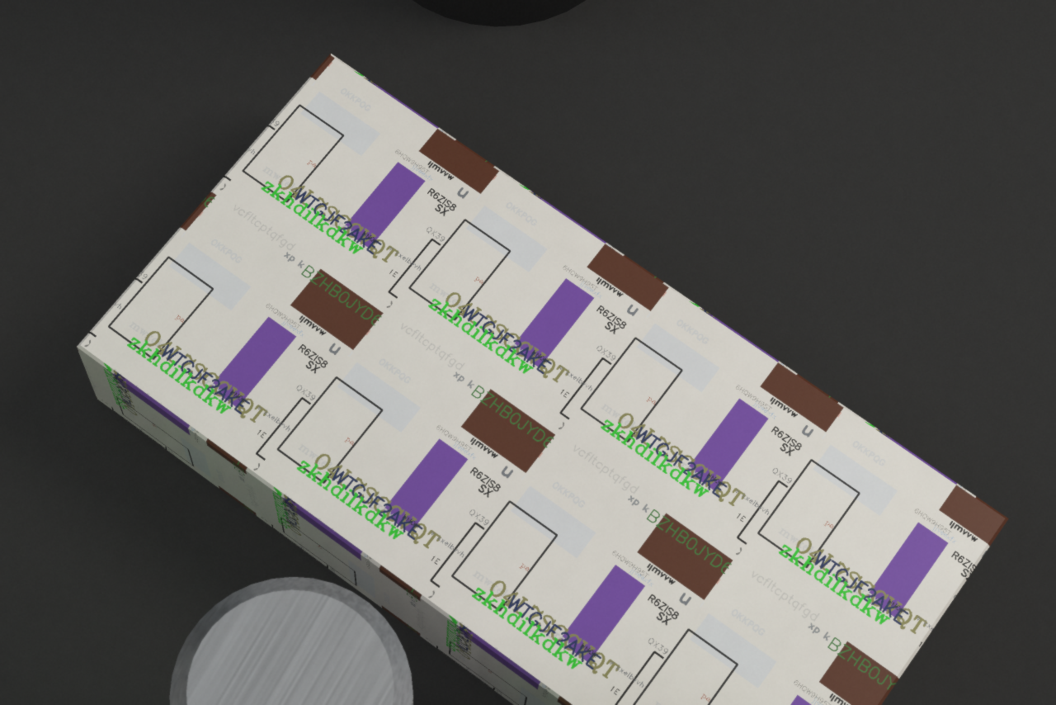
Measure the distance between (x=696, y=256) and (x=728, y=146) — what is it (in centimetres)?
3.8

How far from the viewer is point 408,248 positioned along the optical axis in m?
0.645

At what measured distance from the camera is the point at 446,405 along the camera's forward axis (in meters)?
0.630

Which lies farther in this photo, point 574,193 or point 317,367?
point 574,193

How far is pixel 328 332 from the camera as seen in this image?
636mm

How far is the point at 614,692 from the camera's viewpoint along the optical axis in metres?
0.605

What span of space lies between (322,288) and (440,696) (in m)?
0.117

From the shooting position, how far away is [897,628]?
614 millimetres

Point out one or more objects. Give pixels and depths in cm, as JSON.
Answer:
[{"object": "box", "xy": [524, 430], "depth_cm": 62.8}]

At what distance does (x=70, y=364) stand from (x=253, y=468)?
85mm

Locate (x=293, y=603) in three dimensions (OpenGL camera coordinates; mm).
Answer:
(-52, -55, -518)

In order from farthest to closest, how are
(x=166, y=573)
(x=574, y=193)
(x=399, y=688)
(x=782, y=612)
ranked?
(x=574, y=193) > (x=166, y=573) > (x=782, y=612) > (x=399, y=688)

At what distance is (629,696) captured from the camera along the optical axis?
60.5 centimetres

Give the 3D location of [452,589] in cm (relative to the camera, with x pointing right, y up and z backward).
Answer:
(-2.0, -6.2, -61.2)

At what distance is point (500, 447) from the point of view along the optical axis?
0.626 metres

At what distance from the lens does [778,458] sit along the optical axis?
0.628 metres

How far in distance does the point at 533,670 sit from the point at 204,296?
13.6 cm
